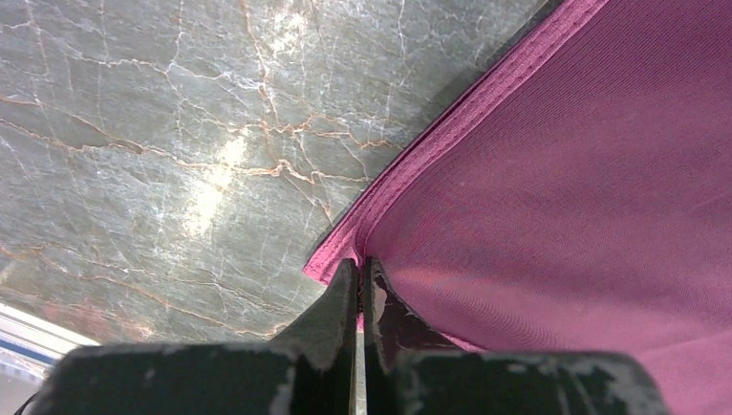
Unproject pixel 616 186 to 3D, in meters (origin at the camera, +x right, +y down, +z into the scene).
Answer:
(0.078, -0.006, 0.127)

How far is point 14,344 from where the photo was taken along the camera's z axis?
0.974ft

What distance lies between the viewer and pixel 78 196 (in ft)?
0.58

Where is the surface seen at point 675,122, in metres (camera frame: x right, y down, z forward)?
(0.084, -0.023, 0.112)

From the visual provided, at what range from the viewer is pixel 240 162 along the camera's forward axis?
0.15 m

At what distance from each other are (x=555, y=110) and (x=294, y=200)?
9.3 cm

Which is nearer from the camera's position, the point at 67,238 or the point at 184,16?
the point at 184,16

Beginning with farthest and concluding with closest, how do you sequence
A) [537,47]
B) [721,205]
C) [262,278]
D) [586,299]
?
[262,278], [586,299], [721,205], [537,47]

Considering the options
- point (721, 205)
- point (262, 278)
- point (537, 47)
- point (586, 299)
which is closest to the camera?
point (537, 47)

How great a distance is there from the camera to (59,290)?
0.23 metres

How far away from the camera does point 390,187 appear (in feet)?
0.47

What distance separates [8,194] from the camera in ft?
0.60

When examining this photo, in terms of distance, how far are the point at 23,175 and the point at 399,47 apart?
0.17 metres

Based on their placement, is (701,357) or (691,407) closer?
(701,357)

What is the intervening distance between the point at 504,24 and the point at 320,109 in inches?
2.24

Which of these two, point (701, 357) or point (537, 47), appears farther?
point (701, 357)

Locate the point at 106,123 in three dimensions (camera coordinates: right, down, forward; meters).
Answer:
(-0.093, -0.030, 0.147)

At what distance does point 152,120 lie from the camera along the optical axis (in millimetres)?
143

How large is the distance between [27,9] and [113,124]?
0.04m

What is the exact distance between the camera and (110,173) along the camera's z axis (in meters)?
0.16

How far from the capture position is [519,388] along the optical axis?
0.102 feet

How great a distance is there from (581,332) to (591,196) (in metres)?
0.08

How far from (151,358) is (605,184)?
13.3 centimetres
